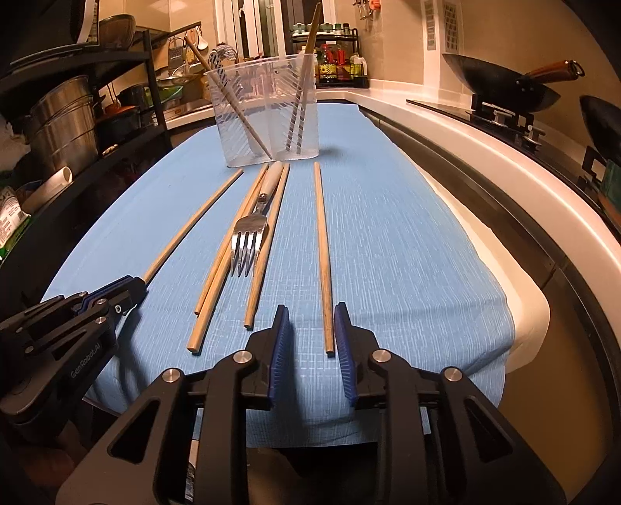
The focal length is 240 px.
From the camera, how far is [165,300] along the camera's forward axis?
0.15 metres

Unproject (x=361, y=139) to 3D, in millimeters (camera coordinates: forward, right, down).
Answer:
(380, 91, -203)

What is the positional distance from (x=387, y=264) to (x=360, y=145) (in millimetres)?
274

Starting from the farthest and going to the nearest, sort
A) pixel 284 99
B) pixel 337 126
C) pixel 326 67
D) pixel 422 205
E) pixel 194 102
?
pixel 194 102, pixel 326 67, pixel 337 126, pixel 284 99, pixel 422 205

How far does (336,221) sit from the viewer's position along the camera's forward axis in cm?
19.8

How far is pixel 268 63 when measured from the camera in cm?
23.0

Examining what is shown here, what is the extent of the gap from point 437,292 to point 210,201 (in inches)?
9.30

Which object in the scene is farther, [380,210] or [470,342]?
[380,210]

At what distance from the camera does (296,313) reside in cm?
13.5

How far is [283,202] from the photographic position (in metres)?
0.23

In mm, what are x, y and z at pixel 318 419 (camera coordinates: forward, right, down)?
(96, 4, 81)

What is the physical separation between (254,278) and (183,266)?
6.9cm

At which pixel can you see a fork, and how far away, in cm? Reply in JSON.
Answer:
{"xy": [248, 237], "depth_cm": 17.5}

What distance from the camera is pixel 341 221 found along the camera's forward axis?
0.651ft

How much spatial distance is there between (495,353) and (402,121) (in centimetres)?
47.1

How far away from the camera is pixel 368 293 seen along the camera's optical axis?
0.462ft

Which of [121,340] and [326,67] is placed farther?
[326,67]

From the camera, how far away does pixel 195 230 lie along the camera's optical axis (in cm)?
21.0
